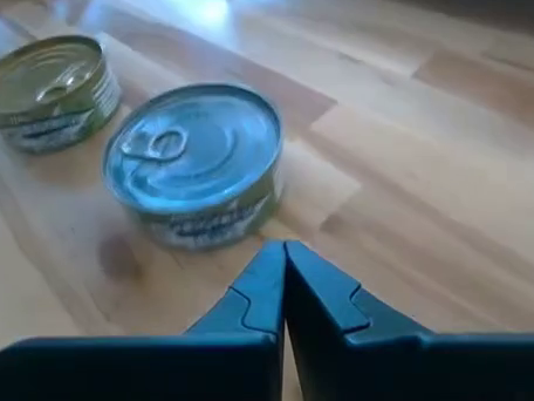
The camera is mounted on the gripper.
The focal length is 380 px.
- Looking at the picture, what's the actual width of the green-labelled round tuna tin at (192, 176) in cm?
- Roughly 7.9 cm.
